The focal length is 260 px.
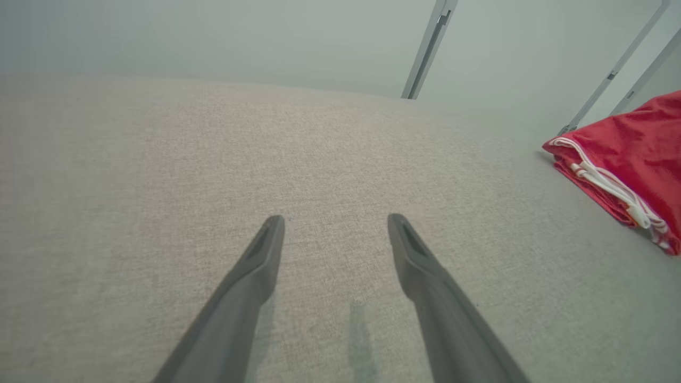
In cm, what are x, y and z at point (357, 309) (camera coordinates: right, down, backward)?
(1.0, 6.6, -13.9)

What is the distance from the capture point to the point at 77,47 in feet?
1.50

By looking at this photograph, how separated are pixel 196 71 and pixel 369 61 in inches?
16.56

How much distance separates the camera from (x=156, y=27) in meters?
0.49

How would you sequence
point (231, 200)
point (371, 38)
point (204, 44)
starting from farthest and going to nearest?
1. point (371, 38)
2. point (204, 44)
3. point (231, 200)

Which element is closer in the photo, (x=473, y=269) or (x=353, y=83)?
(x=473, y=269)

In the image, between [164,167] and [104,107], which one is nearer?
[164,167]

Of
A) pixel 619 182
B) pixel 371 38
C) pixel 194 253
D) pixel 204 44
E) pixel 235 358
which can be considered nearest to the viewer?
pixel 235 358

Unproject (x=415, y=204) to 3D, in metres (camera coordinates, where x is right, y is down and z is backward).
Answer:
(0.061, 0.015, -0.211)

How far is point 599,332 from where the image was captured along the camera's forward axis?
0.18m

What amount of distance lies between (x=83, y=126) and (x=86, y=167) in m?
0.06

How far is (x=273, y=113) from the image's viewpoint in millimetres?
276

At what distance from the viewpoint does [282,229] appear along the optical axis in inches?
3.84

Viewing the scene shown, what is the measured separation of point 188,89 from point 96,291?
0.24 meters

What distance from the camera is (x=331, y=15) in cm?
59.1

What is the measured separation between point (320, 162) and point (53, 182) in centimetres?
17.4

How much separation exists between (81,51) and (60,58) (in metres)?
0.04

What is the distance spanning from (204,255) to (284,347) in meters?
0.06

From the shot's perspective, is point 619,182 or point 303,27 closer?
point 619,182

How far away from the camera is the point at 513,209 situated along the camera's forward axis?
243 mm

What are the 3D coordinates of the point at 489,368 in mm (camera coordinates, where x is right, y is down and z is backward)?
(30, 37, -52)

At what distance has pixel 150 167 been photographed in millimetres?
178

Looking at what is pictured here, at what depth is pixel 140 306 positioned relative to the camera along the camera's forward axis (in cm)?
11.6
